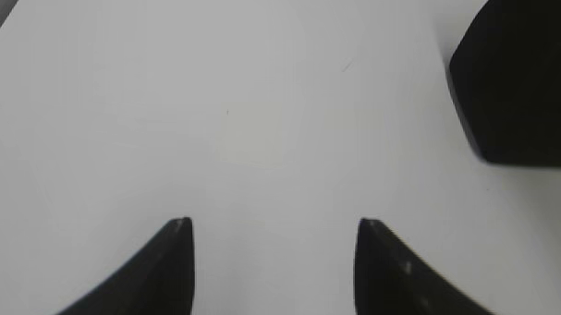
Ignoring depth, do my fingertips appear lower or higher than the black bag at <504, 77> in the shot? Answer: lower
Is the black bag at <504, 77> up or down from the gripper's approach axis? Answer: down
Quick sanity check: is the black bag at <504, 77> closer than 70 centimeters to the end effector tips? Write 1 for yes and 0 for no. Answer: 1
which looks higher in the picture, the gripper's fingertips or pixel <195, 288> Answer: the gripper's fingertips
